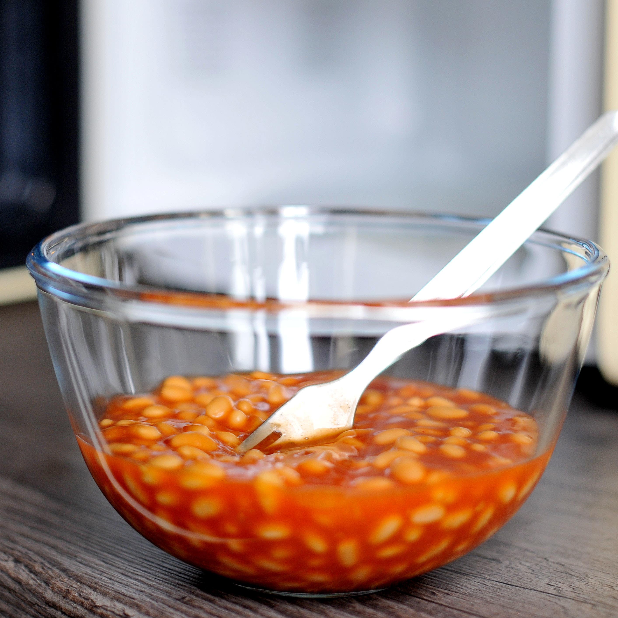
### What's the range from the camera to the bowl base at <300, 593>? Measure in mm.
387 mm

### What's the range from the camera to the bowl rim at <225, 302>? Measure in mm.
346 mm

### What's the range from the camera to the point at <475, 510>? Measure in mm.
375 mm

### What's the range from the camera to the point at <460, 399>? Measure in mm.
418 mm

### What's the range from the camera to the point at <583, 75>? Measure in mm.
568 mm

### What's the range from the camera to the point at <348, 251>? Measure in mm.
533 mm

